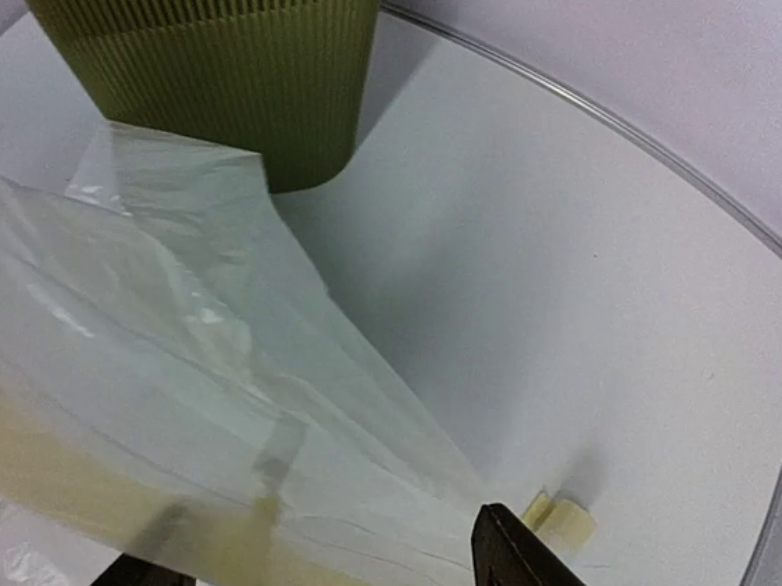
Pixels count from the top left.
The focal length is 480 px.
Compute the distance along the gripper's forward axis from the finger tips to the trash bag at pixel <306, 471>. Measure in centimetres. Number only. Answer: 16.9
Estimate the left/right move needed to align the gripper with the trash bag at pixel <306, 471>. Measure in centimetres. Number only. Use signs: + is right. Answer: -1.9
